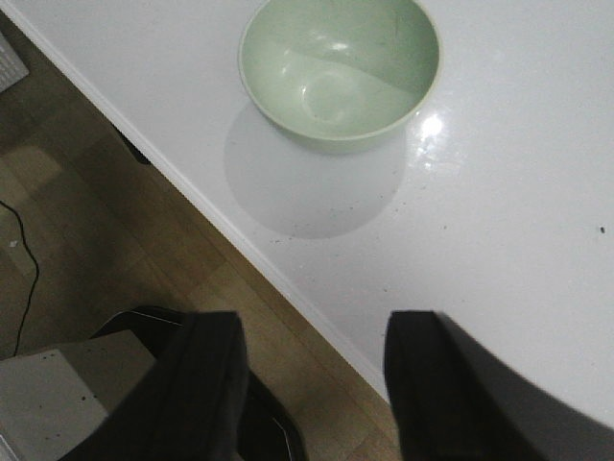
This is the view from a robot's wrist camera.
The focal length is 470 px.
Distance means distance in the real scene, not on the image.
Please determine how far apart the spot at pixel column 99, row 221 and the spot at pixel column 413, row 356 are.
122.5 cm
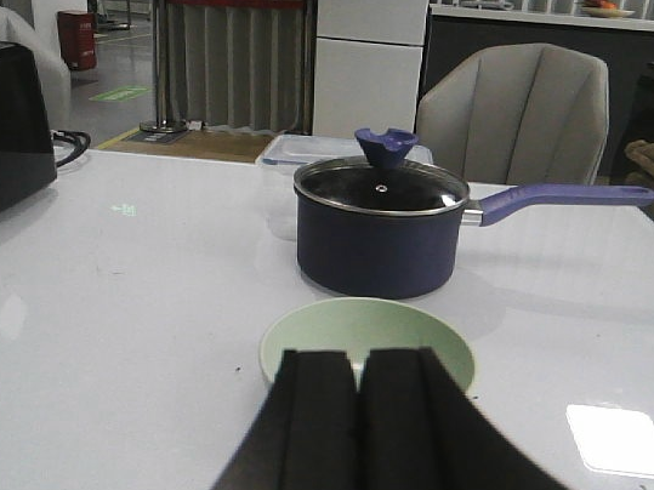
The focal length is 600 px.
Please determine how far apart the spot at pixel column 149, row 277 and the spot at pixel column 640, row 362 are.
43.7 cm
